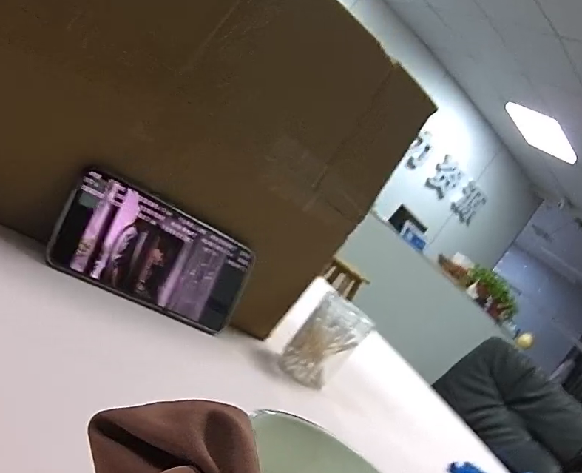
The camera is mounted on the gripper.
[INFO] depth of the bowl near (304,445) (metres): 0.24
[INFO] how much farther point (572,174) is than point (105,277) (metres): 4.50
[INFO] lens-to-point (303,84) distance (metres): 0.44
[INFO] depth to point (493,287) (metres): 4.26
[INFO] straight-line distance the bowl near (304,445) to point (532,172) (metres): 6.23
[INFO] spatial distance point (303,84) to point (493,287) (metres): 4.18
